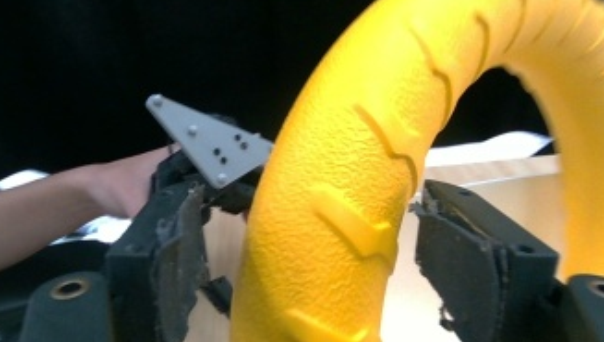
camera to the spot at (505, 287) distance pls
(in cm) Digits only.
7.2
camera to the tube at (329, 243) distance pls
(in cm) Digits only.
7.5
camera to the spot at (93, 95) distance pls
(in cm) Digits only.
112.8
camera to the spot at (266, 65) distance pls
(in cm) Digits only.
119.3
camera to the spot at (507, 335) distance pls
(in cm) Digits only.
7.3
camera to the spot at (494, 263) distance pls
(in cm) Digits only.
7.3
